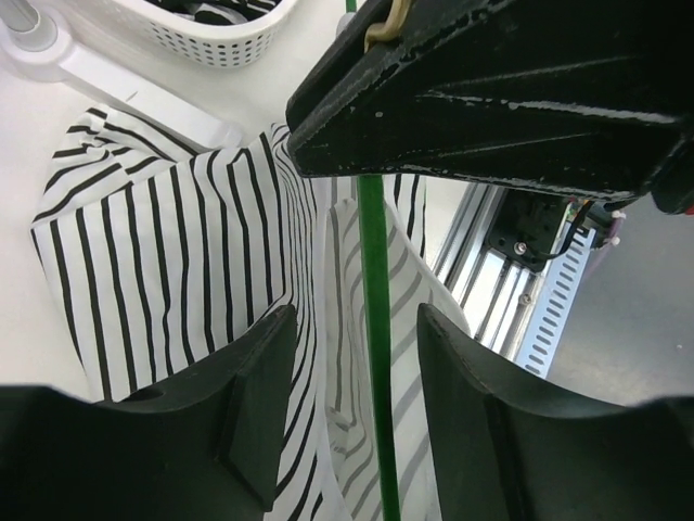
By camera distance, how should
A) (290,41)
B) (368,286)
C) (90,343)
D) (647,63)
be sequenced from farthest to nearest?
(290,41)
(90,343)
(368,286)
(647,63)

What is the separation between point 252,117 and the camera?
16.05 inches

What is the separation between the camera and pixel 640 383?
0.454 metres

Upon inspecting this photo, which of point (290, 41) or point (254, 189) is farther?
point (290, 41)

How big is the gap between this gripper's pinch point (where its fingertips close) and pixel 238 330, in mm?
226

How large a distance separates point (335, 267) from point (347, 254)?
0.016 meters

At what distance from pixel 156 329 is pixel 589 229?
45.6 centimetres

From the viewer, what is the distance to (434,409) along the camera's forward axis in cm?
11.4

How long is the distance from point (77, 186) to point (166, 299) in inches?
4.84

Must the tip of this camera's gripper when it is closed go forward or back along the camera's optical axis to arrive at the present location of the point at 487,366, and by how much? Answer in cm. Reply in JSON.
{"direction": "back", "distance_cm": 5.8}

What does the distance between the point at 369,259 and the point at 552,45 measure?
69 mm

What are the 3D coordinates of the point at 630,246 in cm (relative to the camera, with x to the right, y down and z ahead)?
(31.9, -1.6, 48.1)

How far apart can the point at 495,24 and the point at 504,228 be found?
0.394 metres

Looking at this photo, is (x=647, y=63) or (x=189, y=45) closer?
(x=647, y=63)

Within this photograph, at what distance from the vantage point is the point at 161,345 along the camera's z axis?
0.345m

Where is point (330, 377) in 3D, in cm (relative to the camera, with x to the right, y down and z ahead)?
(-2.0, 10.3, 37.7)

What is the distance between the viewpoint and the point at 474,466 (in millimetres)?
75

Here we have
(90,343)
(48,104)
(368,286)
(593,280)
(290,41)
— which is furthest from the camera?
(593,280)

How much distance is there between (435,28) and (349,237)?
32.0 centimetres

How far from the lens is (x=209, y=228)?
36.0cm

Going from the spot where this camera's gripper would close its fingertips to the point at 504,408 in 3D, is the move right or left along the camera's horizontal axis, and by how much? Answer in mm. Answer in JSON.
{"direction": "right", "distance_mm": 23}

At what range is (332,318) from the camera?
38.3 centimetres

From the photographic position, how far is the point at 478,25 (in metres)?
0.071

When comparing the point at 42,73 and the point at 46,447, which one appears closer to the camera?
the point at 46,447

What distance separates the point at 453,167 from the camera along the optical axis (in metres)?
0.098

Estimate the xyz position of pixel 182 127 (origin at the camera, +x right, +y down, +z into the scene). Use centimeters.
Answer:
(-15.0, -11.8, 37.3)

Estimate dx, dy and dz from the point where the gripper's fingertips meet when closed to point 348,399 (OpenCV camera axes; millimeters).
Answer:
(-4, 102, 220)
